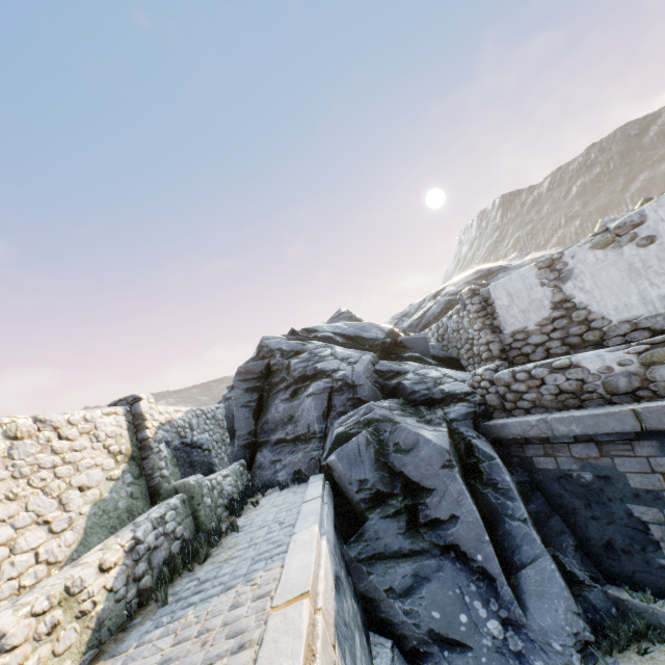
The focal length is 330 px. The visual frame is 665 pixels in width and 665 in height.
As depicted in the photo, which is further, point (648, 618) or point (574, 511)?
point (574, 511)

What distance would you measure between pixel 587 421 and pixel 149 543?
7.38 meters

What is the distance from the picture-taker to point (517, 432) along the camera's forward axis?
6992 mm

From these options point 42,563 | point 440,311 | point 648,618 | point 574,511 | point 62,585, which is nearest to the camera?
point 62,585

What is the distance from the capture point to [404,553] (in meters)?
6.22

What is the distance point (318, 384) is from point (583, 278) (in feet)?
20.9

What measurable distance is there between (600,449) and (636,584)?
2.14m

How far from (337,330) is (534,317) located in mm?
6192

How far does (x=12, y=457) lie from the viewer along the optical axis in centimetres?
427

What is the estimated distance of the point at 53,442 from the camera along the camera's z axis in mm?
4941

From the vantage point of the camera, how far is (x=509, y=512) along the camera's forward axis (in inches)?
247

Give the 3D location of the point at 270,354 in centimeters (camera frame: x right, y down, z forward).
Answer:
(-214, 77, 1152)

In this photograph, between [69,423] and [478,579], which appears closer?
[69,423]

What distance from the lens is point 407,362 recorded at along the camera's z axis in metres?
10.2

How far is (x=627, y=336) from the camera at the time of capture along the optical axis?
6.11 meters

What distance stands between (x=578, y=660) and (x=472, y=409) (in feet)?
14.0

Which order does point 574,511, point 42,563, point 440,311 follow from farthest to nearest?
point 440,311, point 574,511, point 42,563

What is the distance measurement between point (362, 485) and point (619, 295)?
239 inches

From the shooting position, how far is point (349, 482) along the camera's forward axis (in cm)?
683

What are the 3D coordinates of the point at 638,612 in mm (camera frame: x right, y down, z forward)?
(4886, 4471, 5309)

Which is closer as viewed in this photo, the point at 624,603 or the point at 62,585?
the point at 62,585

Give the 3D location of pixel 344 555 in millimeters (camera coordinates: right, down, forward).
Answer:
(230, 4284, 6391)

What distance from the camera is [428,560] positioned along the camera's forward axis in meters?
6.11
